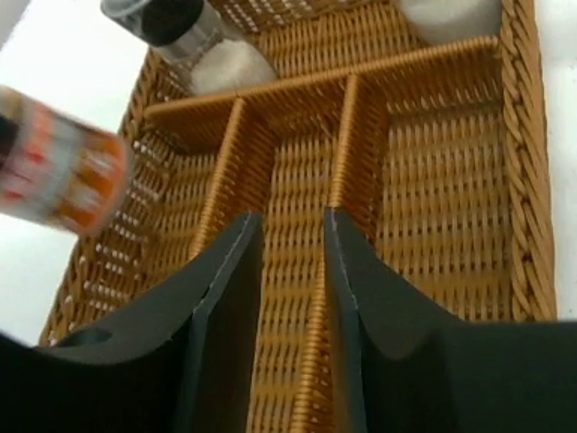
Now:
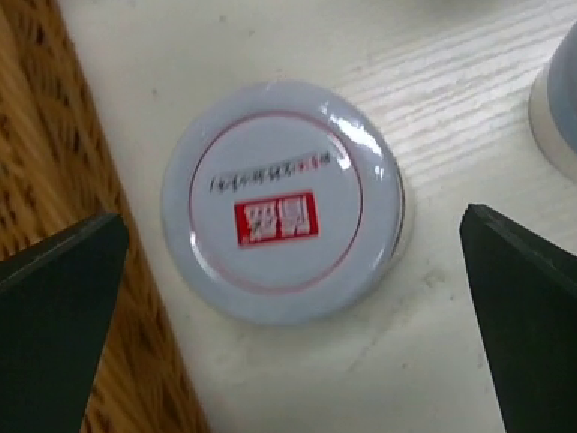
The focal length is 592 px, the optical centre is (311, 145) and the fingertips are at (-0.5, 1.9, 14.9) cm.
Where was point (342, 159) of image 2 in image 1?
out of view
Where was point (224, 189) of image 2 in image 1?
out of view
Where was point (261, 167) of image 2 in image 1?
out of view
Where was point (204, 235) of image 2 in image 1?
out of view
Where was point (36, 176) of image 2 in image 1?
[533, 137]
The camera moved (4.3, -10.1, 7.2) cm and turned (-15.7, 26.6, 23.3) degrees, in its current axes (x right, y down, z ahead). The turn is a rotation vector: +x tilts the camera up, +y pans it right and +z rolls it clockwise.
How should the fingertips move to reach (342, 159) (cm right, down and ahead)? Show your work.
Same point in image 1: out of view, so can't triangulate
Depth by eye ≈ 14.3 cm
Right of the camera = (x - centre x) × depth / focal length = (342 - 311) × 14.3 / 592 = 0.7 cm
Down from the camera = (y - centre y) × depth / focal length = (159 - 145) × 14.3 / 592 = 0.3 cm
From the fingertips = (right, down, depth) - fingertips = (0.7, 0.3, 14.3) - (-0.5, 1.9, 14.9) = (1.2, -1.6, -0.6) cm
Between the fingers? maybe
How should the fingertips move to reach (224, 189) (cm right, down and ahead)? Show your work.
Same point in image 1: out of view, so can't triangulate
Depth by eye ≈ 14.9 cm
Right of the camera = (x - centre x) × depth / focal length = (224 - 311) × 14.9 / 592 = -2.2 cm
Down from the camera = (y - centre y) × depth / focal length = (189 - 145) × 14.9 / 592 = 1.1 cm
From the fingertips = (right, down, depth) - fingertips = (-2.2, 1.1, 14.9) - (-0.5, 1.9, 14.9) = (-1.7, -0.8, 0.0) cm
Between the fingers? maybe
